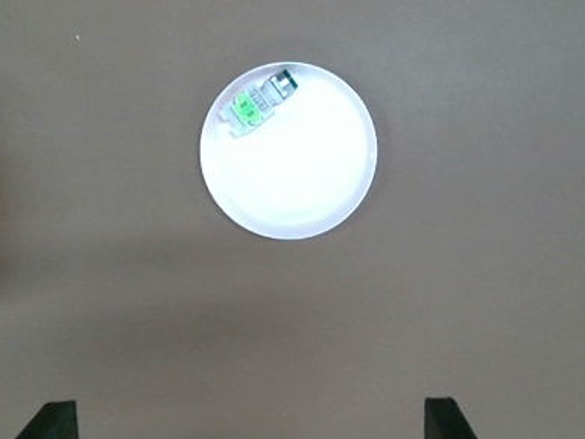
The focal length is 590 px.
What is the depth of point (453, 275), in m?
0.633
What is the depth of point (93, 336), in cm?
65.4
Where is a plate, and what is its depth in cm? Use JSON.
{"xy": [289, 180], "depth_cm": 62.4}
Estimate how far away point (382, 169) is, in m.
0.625
